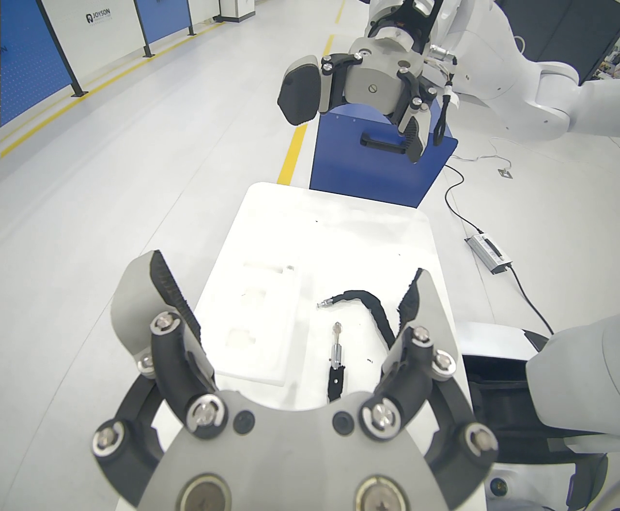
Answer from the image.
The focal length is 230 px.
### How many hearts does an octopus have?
An octopus has three hearts.

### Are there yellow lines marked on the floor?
Yes, there are.

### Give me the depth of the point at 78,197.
1.47 m

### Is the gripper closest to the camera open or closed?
It's open, with its two fingers spread wide apart.

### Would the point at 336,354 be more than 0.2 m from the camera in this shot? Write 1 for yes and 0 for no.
1

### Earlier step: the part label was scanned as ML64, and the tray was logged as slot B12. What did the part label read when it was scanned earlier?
ML64

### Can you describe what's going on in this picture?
A grey two-fingered gripper reaches over a white table that holds a pale tray, a black cable-like piece with a metal tip and another slim part with a metal end. A second robot gripper hangs at the far end of the table, in front of a blue box. The setup stands on a light, shiny floor in what looks like a workshop or lab.

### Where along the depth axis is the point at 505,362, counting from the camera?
0.74 m

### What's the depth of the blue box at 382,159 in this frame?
0.72 m

